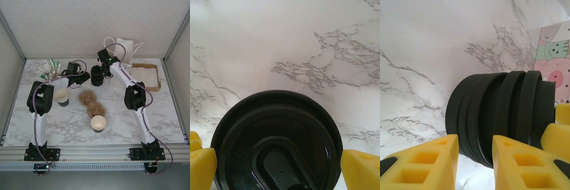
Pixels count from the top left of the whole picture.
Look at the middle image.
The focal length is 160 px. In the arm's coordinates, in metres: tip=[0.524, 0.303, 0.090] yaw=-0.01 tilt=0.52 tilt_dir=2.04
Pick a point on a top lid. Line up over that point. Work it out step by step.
Top lid: at (278, 130)
Where the gripper would land: (282, 152)
Gap right in the picture ≈ -0.003 m
Gap up in the picture ≈ 0.013 m
Picture right, in the arm's axes = (cos(yaw), sin(yaw)) = (cos(-0.01), sin(-0.01)) = (1.000, -0.010)
Picture up, in the arm's axes = (-sin(yaw), cos(yaw)) = (0.010, 1.000)
Move = gap right × picture right + gap up × picture up = -0.003 × (1.000, -0.010) + 0.013 × (0.010, 1.000) = (-0.003, 0.013) m
Target = tip + move = (0.524, 0.303) + (-0.003, 0.013) = (0.521, 0.316) m
Length of the move = √((-0.003)² + 0.013²) = 0.013 m
Lined up to begin with (within 0.02 m)? 0.013 < 0.02, so yes
